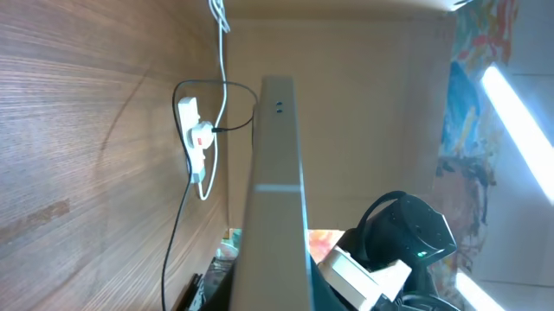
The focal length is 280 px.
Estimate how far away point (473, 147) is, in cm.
256.0
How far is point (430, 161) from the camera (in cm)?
103.8
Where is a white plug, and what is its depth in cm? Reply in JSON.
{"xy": [196, 133], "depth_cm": 59.4}
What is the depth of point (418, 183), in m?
1.062
